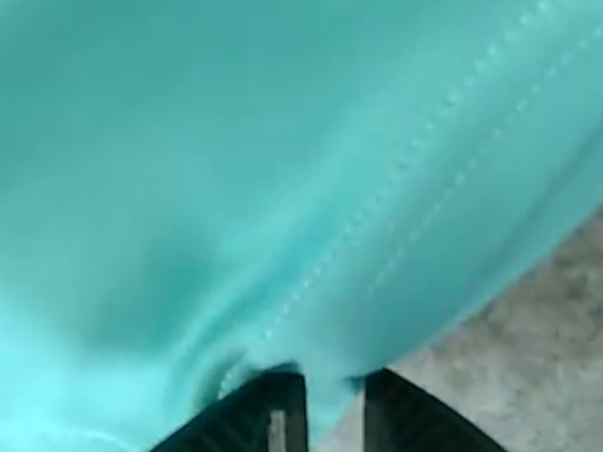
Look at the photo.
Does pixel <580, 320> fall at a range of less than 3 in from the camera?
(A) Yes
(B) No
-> (B)
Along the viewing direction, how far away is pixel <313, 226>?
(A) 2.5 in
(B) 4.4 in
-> (B)
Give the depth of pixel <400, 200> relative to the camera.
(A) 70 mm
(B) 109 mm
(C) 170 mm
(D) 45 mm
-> (B)
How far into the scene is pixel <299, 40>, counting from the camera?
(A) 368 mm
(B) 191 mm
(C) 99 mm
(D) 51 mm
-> (C)
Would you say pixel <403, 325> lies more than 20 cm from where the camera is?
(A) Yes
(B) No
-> (B)
